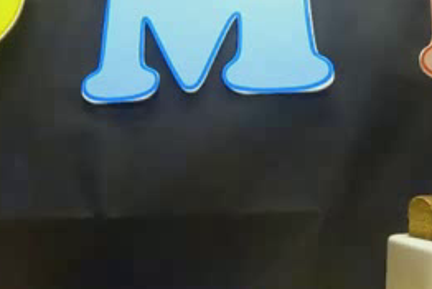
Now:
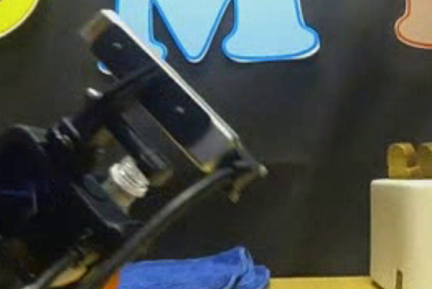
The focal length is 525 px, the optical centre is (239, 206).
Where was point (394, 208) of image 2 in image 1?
[419, 274]
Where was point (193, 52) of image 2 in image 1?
[189, 80]
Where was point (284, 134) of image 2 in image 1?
[290, 177]
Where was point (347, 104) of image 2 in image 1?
[362, 145]
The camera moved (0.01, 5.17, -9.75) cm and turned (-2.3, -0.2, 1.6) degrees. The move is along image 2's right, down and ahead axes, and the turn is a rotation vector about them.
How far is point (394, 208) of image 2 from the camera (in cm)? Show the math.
Match in image 1: (419, 274)
Lens distortion: too large to triangulate
Estimated depth ≈ 61.1 cm
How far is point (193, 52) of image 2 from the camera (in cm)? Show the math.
Match in image 1: (189, 80)
Lens distortion: too large to triangulate
Estimated depth ≈ 77.8 cm
